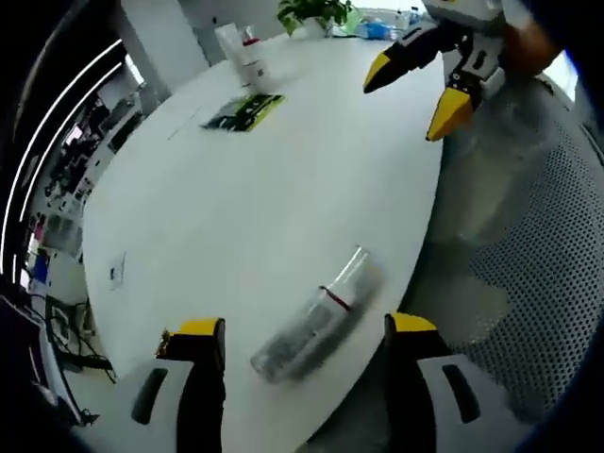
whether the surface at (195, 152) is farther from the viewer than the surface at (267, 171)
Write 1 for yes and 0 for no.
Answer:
1
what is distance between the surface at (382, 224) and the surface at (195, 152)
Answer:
323 mm
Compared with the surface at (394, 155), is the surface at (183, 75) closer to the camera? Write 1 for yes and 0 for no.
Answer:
0
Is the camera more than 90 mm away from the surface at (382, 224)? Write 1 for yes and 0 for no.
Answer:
1
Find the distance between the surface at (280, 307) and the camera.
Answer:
159 mm
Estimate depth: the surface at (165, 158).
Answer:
334 mm
